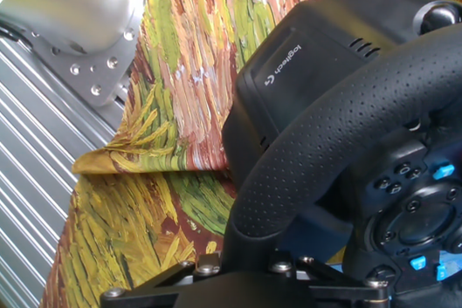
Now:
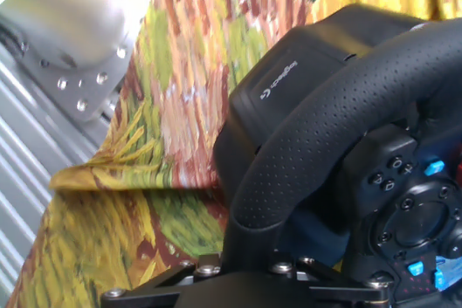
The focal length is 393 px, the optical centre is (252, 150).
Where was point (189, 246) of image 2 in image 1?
[209, 223]
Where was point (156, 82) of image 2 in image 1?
[165, 64]
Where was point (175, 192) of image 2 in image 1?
[192, 173]
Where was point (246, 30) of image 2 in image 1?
[252, 4]
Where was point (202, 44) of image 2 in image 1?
[207, 23]
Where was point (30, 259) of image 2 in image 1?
[64, 235]
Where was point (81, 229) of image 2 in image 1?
[108, 208]
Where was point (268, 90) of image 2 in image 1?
[272, 76]
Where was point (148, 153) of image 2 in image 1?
[163, 135]
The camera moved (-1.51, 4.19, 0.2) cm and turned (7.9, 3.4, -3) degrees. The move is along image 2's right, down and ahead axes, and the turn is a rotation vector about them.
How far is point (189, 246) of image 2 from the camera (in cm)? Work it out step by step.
In image 1: (209, 223)
Lens distortion: small
Corrected for the turn = (209, 223) rotated by (-7.9, -3.4, 3) degrees = (178, 279)
Disparity in y = 279 − 246 = 33 px
Pixels from centre = 279 − 150 = 129 px
Depth = (focal length × move down − pixels from centre × move ahead) ÷ disparity = (393 × 4.19 − 129 × 0.2) ÷ 33 = (1646.67 − 25.8) ÷ 33 = 1620.87 ÷ 33 = 49.1 cm
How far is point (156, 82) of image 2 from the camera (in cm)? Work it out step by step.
In image 1: (165, 64)
Lens distortion: small
Corrected for the turn = (165, 64) rotated by (-7.9, -3.4, 3) degrees = (145, 114)
Disparity in y = 114 − 82 = 32 px
Pixels from centre = 114 − 150 = -36 px
Depth = (focal length × move down − pixels from centre × move ahead) ÷ disparity = (393 × 4.19 − (-36) × 0.2) ÷ 32 = (1646.67 − (-7.2)) ÷ 32 = 1653.87 ÷ 32 = 51.7 cm
